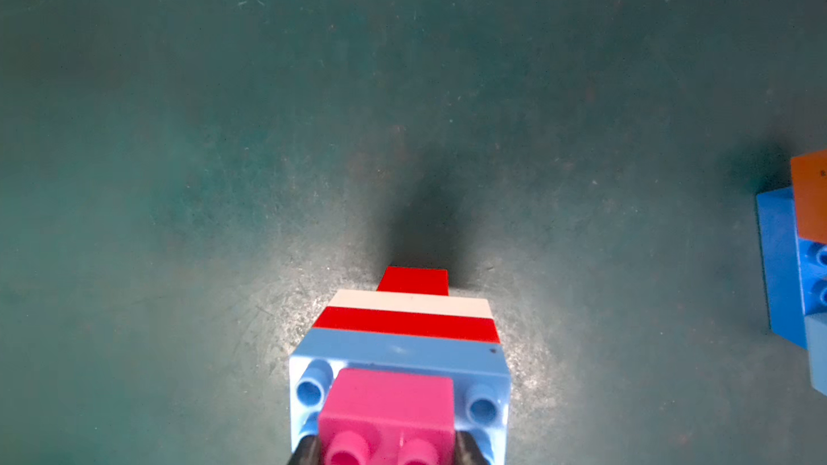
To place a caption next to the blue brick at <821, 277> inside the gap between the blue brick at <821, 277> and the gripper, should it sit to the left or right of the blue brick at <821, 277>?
Left
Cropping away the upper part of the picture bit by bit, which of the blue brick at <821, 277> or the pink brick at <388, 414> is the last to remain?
The pink brick
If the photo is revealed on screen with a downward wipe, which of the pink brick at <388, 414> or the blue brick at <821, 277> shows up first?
The blue brick
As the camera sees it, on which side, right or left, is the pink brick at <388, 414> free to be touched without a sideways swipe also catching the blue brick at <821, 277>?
Left
